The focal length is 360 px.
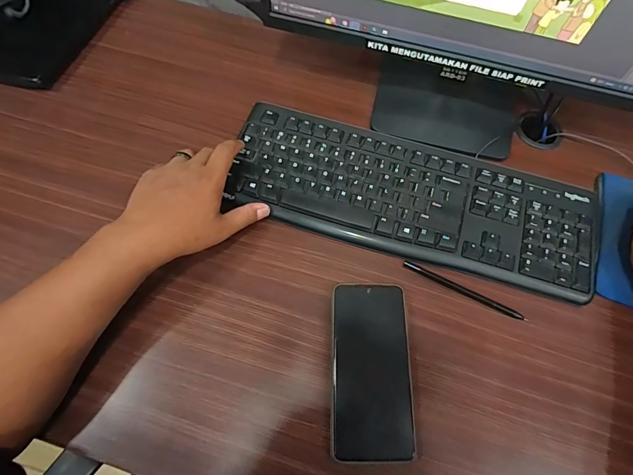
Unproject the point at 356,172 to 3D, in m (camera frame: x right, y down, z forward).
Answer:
(0.049, -0.078, 0.437)

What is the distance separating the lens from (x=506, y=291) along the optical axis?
1.271ft

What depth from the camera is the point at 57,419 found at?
13.85 inches

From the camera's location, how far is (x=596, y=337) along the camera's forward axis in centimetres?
37.4

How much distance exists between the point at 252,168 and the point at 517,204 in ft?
1.044

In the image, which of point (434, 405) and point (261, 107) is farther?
point (261, 107)

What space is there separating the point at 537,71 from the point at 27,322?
1.848ft

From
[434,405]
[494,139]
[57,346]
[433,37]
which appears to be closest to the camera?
[57,346]

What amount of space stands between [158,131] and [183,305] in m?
0.242

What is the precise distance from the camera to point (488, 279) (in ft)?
1.288

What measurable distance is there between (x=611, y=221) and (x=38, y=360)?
609 mm

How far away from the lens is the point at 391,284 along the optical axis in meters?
0.387

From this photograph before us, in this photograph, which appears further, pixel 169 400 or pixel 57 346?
pixel 169 400

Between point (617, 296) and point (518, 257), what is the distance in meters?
0.121

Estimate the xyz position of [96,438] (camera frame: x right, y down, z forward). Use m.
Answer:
(-0.201, 0.185, 0.347)

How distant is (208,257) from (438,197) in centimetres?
27.3

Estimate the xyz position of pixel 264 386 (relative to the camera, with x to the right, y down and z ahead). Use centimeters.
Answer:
(-4.9, 14.6, 36.0)

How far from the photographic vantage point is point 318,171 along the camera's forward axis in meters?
0.438

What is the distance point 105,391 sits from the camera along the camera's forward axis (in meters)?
0.366

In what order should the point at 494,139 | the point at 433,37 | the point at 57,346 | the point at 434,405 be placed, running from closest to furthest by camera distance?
the point at 57,346 → the point at 434,405 → the point at 433,37 → the point at 494,139

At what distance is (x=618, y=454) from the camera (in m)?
0.331

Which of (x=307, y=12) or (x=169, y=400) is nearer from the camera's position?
(x=169, y=400)

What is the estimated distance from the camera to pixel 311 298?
39.1 cm
